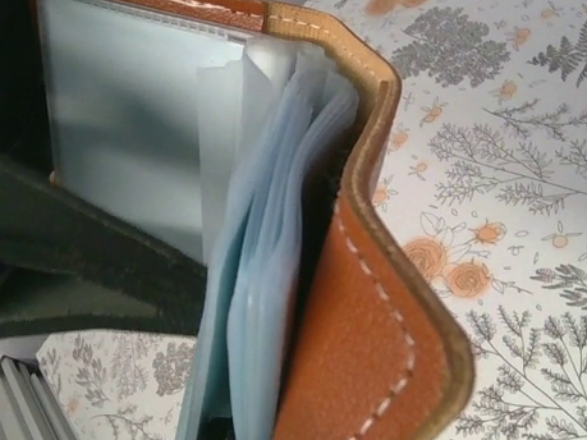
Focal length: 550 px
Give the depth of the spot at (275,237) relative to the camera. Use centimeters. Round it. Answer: Roughly 8 cm.
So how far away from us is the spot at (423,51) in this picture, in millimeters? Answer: I'd estimate 539 mm.
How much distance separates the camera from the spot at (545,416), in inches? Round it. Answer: About 13 in.
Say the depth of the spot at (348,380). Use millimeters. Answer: Somewhere near 61 mm.
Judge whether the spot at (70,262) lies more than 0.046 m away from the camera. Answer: Yes
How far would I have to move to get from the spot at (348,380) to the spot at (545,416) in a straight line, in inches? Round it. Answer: Roughly 12 in in a straight line.
